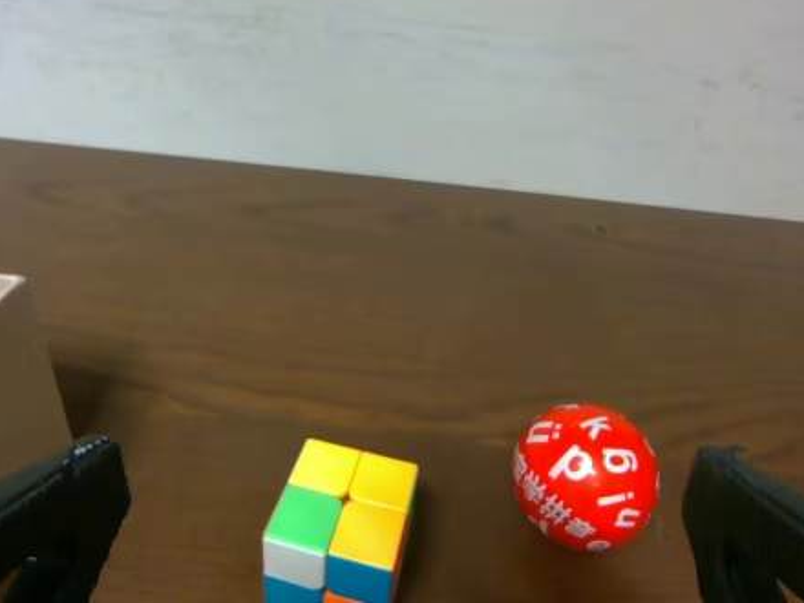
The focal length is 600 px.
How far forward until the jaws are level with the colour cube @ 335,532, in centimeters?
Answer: 8.3 cm
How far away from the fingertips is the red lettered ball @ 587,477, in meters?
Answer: 0.173 m
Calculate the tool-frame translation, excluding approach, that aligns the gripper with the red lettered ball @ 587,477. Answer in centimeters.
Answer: 7.7 cm right / 10.5 cm down
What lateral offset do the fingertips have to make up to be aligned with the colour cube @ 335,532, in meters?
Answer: 0.023 m left
